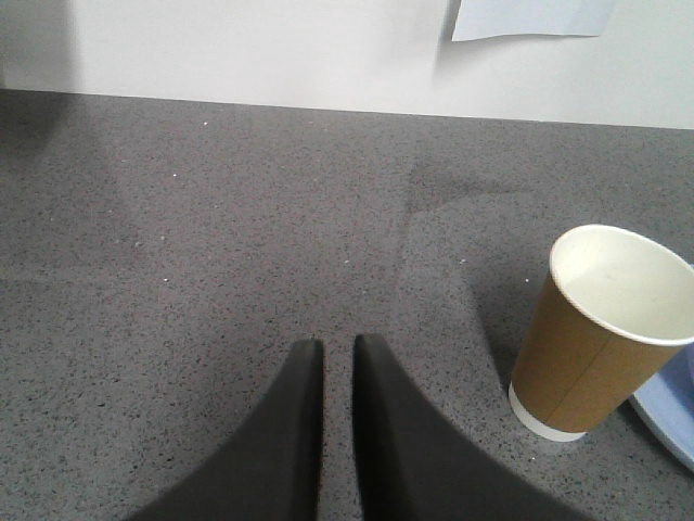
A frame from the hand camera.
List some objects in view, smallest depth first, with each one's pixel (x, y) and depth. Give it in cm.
brown paper cup: [615, 305], 35.5 cm
blue plate: [665, 402], 38.4 cm

